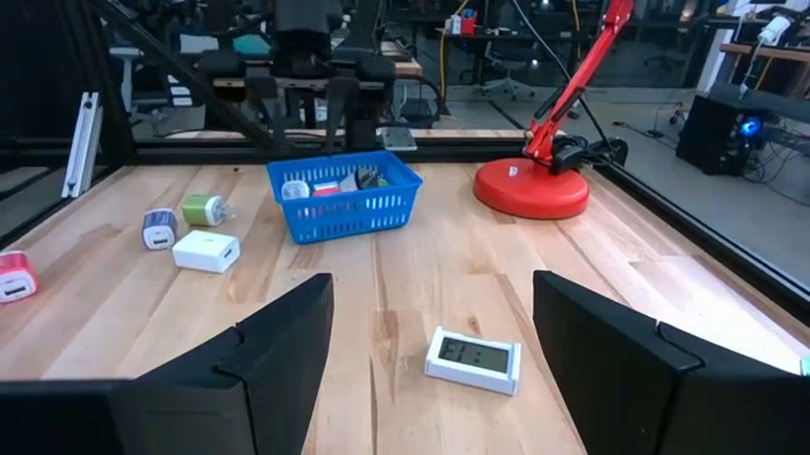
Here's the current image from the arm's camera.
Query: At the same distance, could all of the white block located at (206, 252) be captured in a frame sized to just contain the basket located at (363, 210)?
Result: yes
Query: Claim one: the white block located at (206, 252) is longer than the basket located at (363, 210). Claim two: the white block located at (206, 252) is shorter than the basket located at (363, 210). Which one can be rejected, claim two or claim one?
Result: claim one
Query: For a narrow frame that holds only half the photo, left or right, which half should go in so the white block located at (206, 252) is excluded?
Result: right
